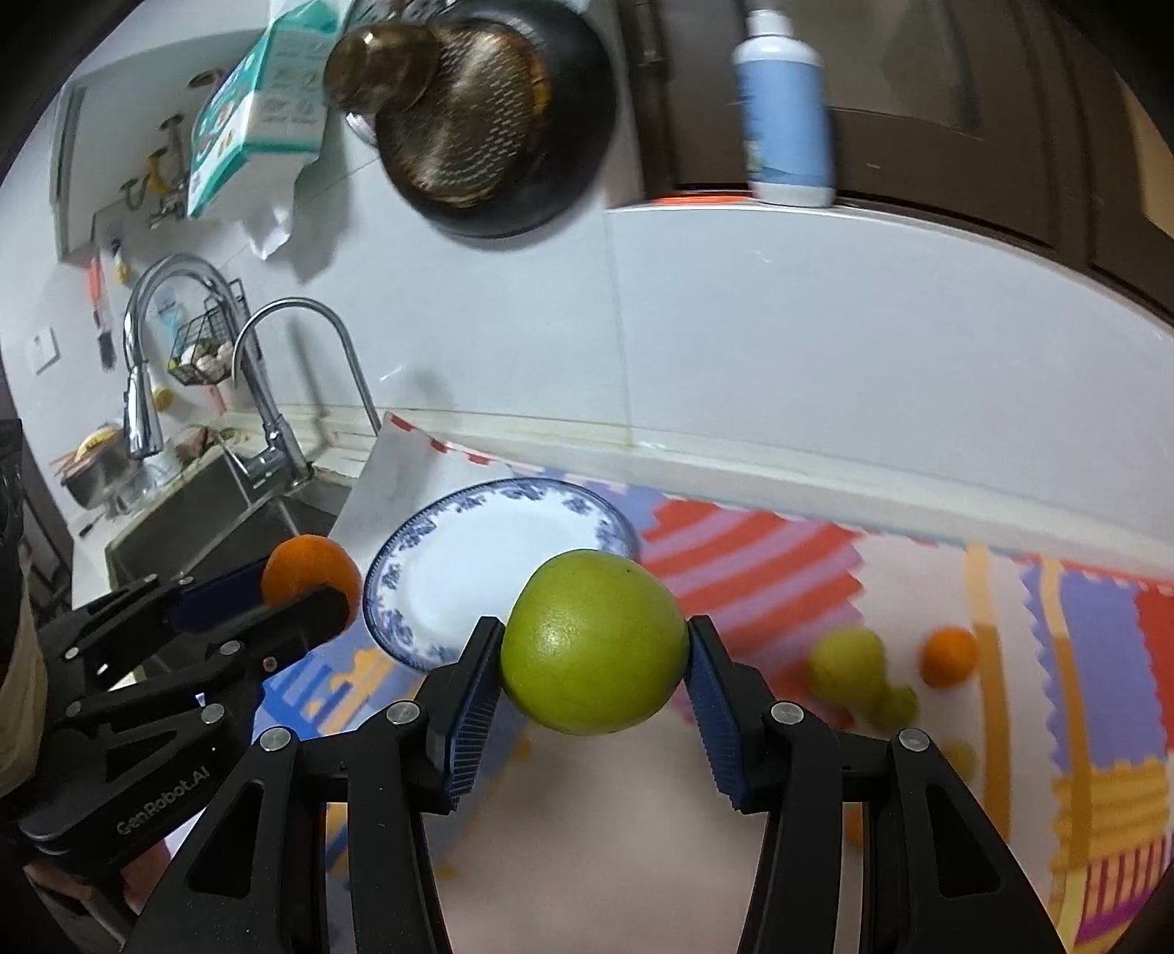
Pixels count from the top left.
**Question:** To grab the orange at pixel 309,577 from the side while staying clear of the green apple, approach from its left or right side, camera's view?
**Answer:** left

**Question:** Would choosing the green apple be an error if the request was for whichever of the green apple and the orange at pixel 309,577 is further right in the image?
**Answer:** no

**Question:** Rebuilding this photo as paper cutout layers, should the green apple be placed in front of the orange at pixel 309,577?
**Answer:** yes

